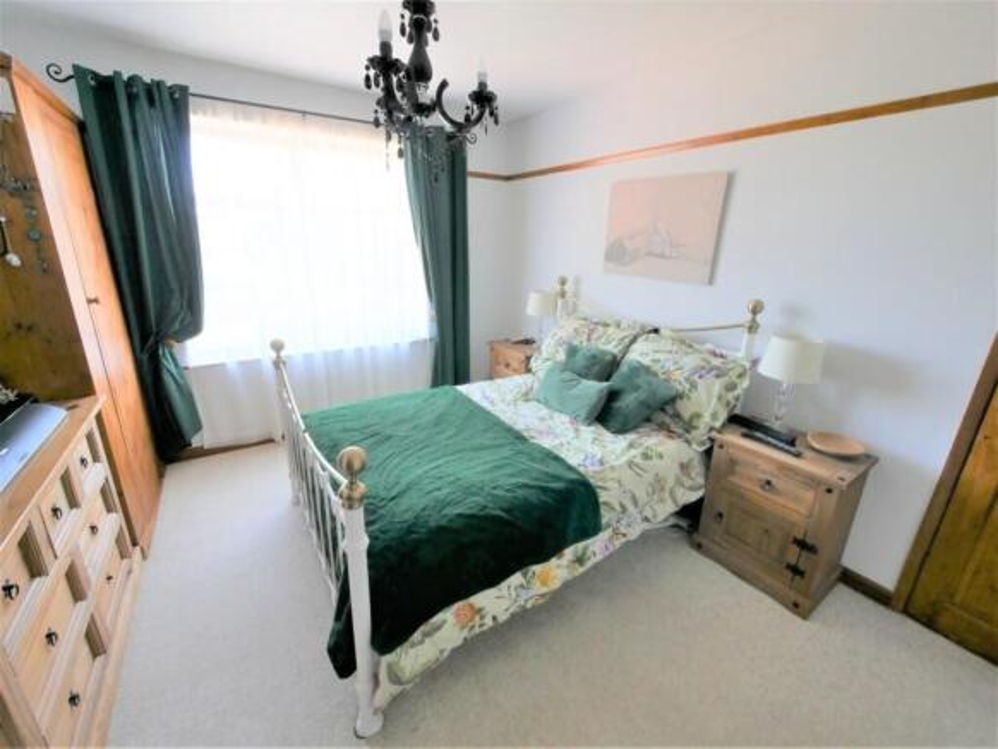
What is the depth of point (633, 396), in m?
2.040
